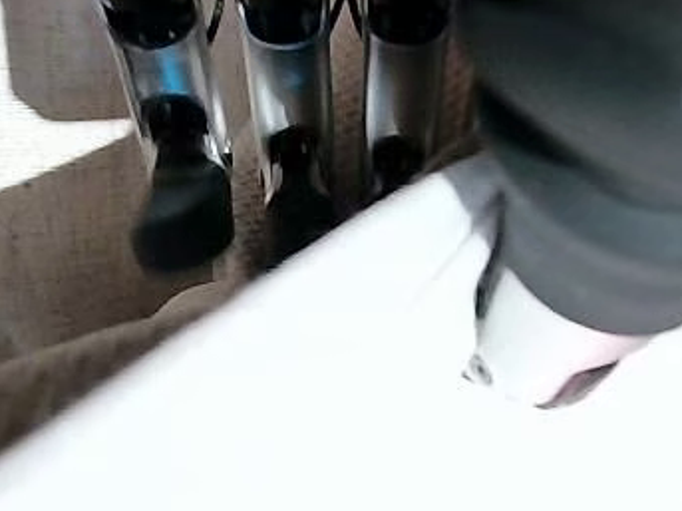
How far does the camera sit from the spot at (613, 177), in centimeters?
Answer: 7.5 centimeters.
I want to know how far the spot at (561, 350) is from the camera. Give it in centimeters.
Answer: 9.4 centimeters.
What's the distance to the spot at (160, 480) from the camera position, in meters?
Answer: 0.078 meters.
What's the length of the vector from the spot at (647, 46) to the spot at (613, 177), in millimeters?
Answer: 16 millimeters.
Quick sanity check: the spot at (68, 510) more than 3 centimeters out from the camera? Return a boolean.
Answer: True
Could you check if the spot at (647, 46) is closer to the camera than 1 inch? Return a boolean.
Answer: False
